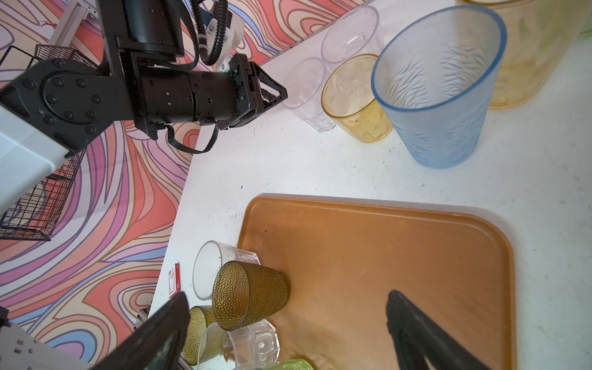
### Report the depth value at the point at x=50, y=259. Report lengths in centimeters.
Somewhere near 50.2 centimeters.

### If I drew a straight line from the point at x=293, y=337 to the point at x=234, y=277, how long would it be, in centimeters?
My estimate is 12.5 centimeters.

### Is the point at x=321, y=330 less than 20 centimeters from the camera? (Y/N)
N.

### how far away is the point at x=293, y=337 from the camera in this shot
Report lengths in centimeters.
Around 30.0 centimeters.

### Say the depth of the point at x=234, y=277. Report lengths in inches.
I'd say 10.7 inches.

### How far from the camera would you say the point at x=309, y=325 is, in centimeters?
The camera is 29.1 centimeters from the point at x=309, y=325.

